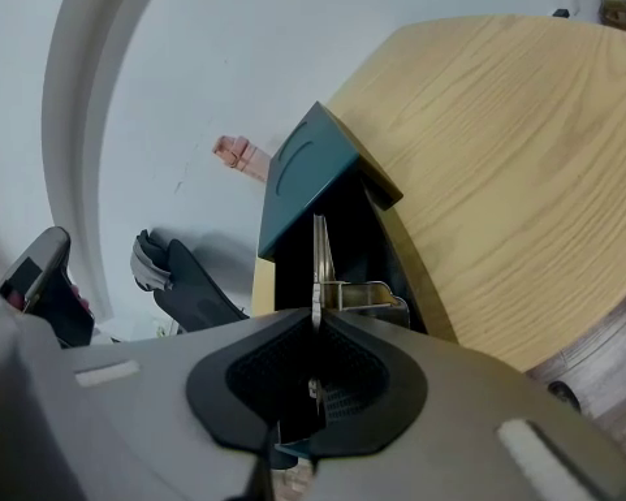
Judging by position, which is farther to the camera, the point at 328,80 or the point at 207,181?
the point at 207,181

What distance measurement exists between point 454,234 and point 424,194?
0.049 m

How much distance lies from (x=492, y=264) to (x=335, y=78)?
0.567 meters

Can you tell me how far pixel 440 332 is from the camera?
118mm

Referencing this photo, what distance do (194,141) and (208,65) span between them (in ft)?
0.765

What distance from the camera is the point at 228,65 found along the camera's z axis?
14.02 inches

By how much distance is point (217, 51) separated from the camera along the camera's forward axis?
0.322m

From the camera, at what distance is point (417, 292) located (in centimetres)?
14.1

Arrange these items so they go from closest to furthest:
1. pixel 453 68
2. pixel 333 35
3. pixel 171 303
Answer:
1. pixel 453 68
2. pixel 333 35
3. pixel 171 303

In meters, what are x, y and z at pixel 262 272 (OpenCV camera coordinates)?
(-0.096, 0.043, 0.371)

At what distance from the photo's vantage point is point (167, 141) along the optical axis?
0.489 m

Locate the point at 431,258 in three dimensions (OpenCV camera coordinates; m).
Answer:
(0.091, 0.008, 0.139)

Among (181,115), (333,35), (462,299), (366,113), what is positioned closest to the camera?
(462,299)

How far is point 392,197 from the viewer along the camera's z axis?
0.175m

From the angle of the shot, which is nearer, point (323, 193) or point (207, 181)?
point (323, 193)

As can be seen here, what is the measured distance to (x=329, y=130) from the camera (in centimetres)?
19.6

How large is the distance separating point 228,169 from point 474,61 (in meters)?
0.676

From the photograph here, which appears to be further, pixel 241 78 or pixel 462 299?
pixel 241 78

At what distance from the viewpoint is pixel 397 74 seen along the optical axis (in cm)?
23.8

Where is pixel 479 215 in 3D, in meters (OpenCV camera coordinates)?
(0.121, -0.022, 0.115)

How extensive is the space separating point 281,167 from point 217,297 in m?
0.626

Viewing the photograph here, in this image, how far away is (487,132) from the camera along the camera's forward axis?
0.379 ft

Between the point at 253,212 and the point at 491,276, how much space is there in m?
0.747
